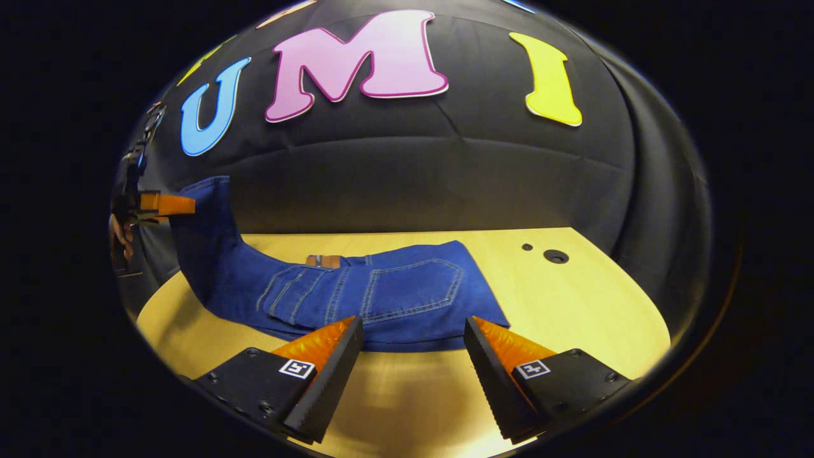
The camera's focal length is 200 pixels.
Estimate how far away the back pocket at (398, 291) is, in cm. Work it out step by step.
Real size ≈ 12.3 cm
Edge pixels: (364, 298), (461, 279)
Size in the image = √((461 - 364)² + (298 - 279)²) = 99 px
Distance = focal length × real size / size in the image = 200 × 12.3 / 99 = 24.8 cm
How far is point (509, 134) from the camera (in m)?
0.308
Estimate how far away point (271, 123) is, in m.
0.292
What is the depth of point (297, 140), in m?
0.328
